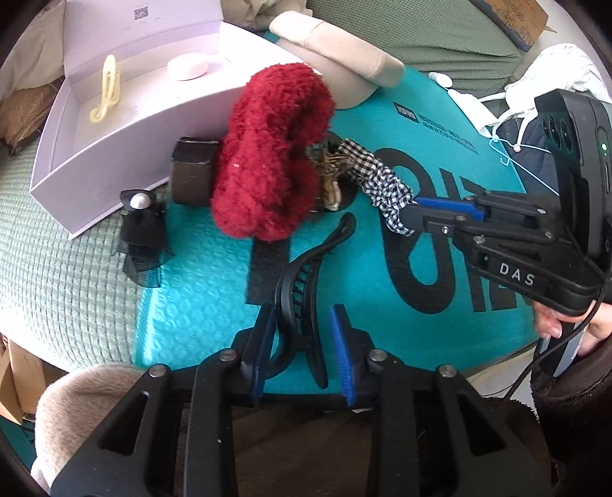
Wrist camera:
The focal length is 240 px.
Seen from the camera, the surface at x=342, y=355 lies at a depth of 84 mm.
The camera is separated from the surface at x=419, y=192 by 214 mm.
The fluffy red scrunchie at x=267, y=160 sits 98 mm from the camera.
Between the teal mat at x=386, y=328 and the dark brown block at x=191, y=176, the lens is nearest to the dark brown block.
